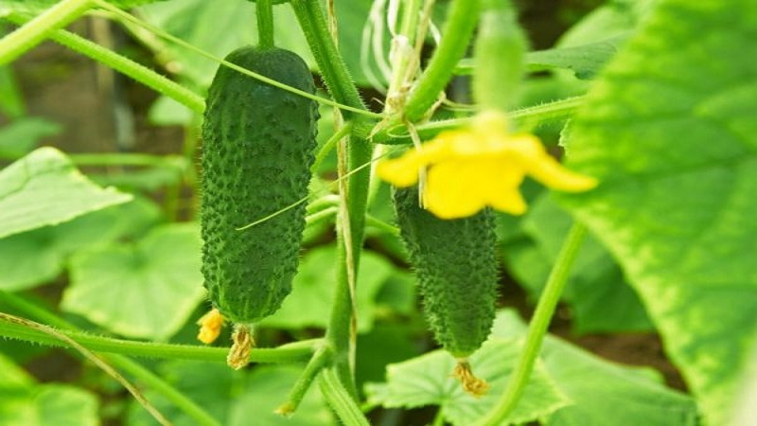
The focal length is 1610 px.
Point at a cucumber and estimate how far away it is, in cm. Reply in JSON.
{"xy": [255, 181], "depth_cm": 58.0}
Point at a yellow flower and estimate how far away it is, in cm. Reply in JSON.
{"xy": [480, 168], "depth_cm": 41.6}
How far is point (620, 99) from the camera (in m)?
0.431
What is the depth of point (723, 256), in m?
0.426
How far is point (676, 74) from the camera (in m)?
0.428
